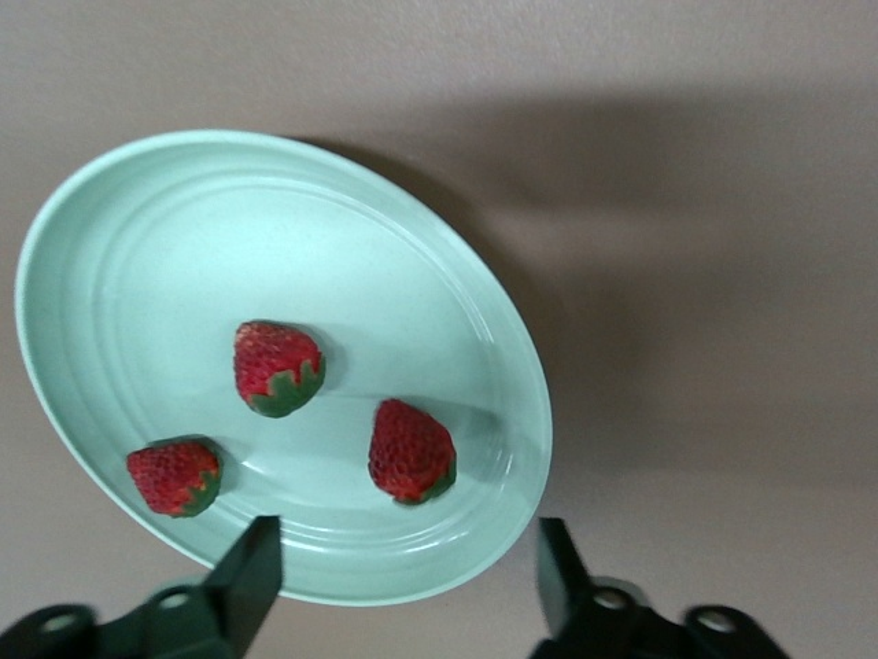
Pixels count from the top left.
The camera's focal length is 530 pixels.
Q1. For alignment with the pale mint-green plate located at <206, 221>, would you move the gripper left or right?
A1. left

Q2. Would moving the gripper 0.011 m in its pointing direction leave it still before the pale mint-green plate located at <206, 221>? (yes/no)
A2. yes

